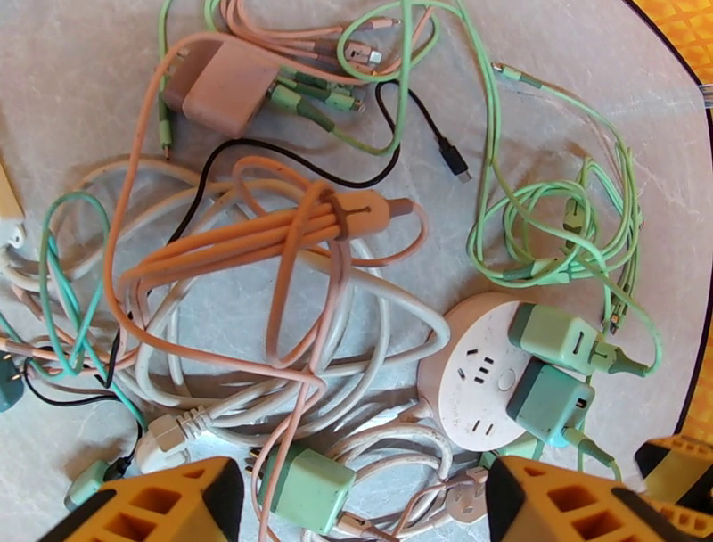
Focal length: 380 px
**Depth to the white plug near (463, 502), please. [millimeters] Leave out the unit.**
226

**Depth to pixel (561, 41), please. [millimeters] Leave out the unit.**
226

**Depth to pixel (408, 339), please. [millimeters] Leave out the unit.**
219

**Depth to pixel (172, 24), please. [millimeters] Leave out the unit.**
148

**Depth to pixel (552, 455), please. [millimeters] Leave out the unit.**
287

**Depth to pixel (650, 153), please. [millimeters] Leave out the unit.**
280

